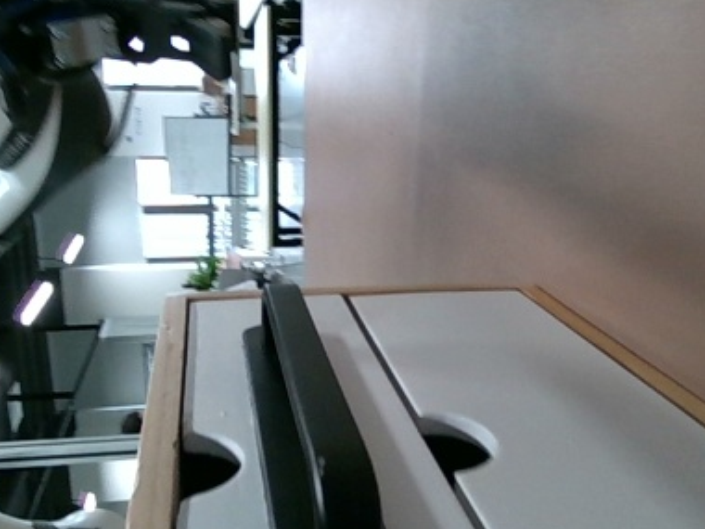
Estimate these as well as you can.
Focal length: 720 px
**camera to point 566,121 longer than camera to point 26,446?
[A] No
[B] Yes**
[A]

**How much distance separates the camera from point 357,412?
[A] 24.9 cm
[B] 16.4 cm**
[A]

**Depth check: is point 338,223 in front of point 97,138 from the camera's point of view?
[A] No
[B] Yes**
[A]

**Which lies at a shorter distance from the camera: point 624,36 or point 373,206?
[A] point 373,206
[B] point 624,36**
[B]

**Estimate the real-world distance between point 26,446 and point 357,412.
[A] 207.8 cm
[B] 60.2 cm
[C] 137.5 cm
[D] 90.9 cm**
[C]

